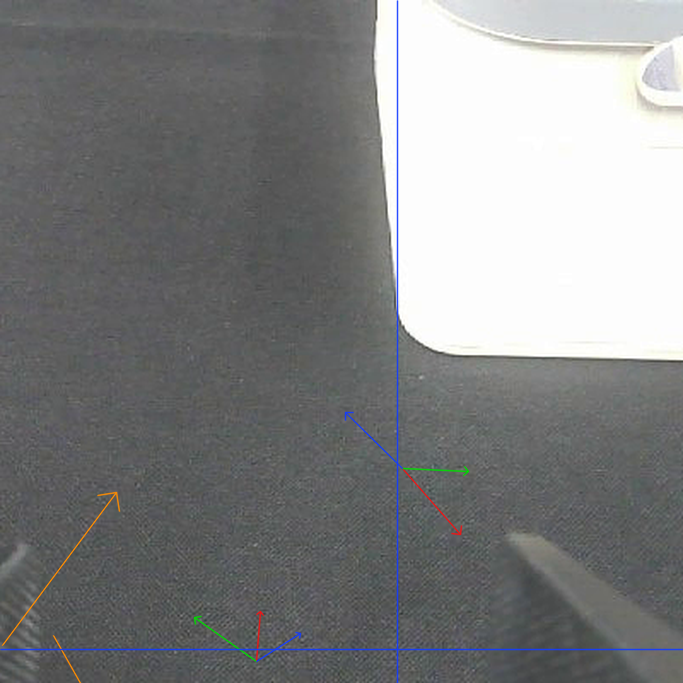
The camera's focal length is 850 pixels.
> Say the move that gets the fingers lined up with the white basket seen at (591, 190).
0.148 meters right, then 0.017 meters up
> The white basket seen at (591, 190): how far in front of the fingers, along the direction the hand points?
0.268 meters
